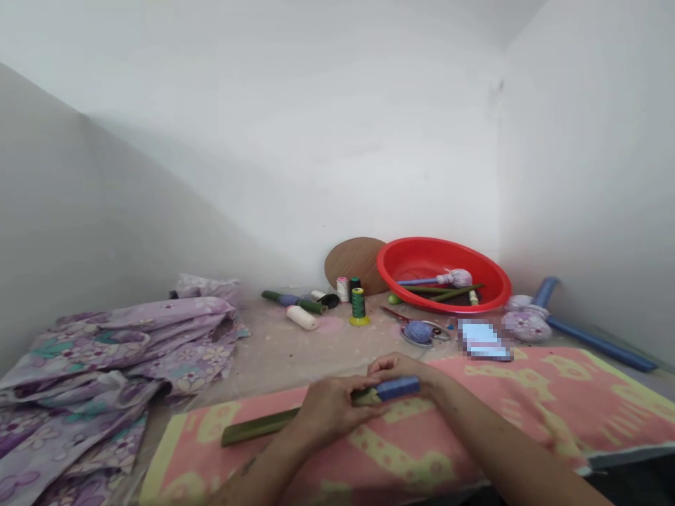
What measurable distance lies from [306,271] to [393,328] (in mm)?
400

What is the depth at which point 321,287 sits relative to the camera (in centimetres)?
82.6

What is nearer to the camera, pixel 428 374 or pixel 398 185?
pixel 428 374

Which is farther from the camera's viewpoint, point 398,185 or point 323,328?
point 398,185

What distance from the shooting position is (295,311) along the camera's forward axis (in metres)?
0.64

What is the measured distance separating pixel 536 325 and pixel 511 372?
151 mm

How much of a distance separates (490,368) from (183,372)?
559 mm

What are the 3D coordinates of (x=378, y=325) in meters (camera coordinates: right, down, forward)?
(0.112, 0.261, 0.595)

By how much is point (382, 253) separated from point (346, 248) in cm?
15.6

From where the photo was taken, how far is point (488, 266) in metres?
0.69

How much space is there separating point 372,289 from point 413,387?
54.8 cm

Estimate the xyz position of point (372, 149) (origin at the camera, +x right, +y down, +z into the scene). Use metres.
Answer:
(0.129, -0.507, 0.799)

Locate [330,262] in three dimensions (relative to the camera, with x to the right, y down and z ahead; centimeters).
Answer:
(-2.5, 4.3, 77.7)

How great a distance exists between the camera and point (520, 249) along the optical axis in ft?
2.78

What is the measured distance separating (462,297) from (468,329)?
0.613ft

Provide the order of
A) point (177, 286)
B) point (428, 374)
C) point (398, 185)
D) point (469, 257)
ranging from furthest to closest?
point (398, 185) → point (469, 257) → point (177, 286) → point (428, 374)

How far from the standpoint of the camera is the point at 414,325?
0.49 metres

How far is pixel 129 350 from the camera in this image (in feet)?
1.33

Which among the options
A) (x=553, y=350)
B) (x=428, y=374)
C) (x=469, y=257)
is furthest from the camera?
(x=469, y=257)

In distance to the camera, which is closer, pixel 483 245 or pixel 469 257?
pixel 469 257

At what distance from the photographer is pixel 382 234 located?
829mm

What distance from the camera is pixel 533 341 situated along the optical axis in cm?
47.0

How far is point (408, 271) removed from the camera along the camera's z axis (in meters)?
0.84
